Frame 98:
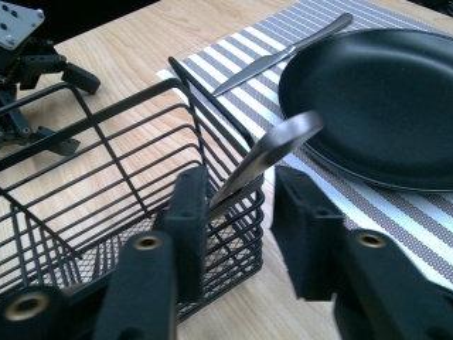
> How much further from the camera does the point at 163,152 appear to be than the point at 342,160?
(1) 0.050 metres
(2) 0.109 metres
1
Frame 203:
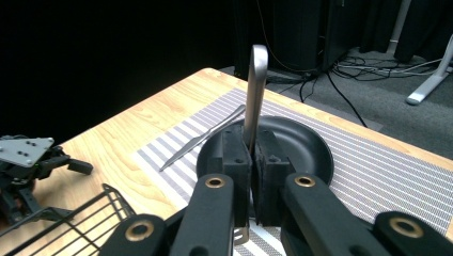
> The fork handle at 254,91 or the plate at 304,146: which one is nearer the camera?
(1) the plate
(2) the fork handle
2
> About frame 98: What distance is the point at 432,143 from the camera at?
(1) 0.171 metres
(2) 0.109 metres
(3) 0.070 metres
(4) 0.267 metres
4
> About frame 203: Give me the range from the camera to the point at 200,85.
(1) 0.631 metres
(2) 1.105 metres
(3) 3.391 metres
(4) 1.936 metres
1
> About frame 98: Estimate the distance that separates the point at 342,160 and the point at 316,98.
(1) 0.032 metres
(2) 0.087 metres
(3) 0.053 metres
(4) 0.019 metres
2
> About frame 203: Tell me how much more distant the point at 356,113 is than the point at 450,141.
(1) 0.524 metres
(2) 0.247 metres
2
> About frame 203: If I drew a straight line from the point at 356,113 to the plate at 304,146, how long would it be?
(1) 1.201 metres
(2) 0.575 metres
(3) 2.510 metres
1
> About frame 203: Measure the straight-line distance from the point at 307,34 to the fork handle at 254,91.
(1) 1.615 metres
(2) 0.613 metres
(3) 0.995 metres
1
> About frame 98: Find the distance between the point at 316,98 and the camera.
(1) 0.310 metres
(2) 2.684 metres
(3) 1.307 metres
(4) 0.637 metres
1
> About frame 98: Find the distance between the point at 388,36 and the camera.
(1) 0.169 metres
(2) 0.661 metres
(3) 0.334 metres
3
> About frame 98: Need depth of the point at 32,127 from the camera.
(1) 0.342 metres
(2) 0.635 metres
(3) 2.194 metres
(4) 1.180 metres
1
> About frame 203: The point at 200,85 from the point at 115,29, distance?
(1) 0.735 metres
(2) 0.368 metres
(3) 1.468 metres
1
